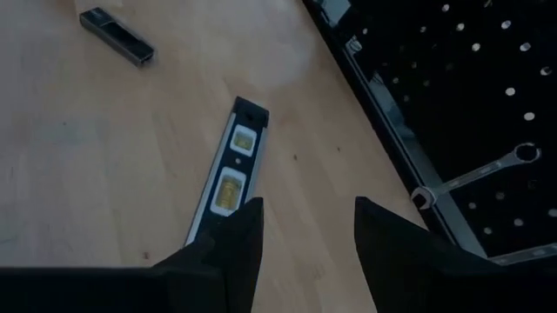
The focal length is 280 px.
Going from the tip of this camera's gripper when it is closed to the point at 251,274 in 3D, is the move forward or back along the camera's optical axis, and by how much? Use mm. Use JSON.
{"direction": "back", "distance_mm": 23}

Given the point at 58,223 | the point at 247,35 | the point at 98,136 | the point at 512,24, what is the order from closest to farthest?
the point at 58,223
the point at 98,136
the point at 512,24
the point at 247,35

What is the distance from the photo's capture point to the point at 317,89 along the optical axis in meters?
0.400

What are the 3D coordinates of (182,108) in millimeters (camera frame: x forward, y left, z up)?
(277, 95, 48)

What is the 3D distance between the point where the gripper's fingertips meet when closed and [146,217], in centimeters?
15.6

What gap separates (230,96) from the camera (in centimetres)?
31.5

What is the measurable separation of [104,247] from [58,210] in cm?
3.9

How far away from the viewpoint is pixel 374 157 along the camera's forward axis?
38.8cm

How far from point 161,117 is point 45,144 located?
8.8 cm

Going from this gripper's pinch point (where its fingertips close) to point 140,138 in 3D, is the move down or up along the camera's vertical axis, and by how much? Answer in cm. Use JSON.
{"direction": "up", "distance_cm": 3.5}

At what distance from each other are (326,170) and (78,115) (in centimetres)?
24.6

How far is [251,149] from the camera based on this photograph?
10.89 inches

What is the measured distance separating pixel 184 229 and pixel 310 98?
239 millimetres

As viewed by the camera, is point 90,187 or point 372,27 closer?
point 90,187

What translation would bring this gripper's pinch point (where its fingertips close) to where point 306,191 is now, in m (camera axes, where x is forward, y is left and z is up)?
(0.193, -0.018, -0.018)

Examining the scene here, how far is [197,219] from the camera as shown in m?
0.225

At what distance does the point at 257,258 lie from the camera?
0.092 meters

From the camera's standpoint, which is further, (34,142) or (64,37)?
(64,37)

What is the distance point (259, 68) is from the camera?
0.361m

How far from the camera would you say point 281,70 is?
1.248 ft

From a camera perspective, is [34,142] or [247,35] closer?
[34,142]

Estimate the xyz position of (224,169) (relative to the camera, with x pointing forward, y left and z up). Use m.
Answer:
(0.253, 0.049, -0.010)

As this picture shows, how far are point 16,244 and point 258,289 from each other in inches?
6.42

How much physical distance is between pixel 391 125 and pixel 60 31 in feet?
1.306

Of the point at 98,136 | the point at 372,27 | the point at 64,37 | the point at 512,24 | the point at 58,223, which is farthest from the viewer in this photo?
the point at 372,27

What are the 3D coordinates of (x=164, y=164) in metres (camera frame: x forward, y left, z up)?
(0.241, 0.098, -0.006)

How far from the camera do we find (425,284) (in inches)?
2.39
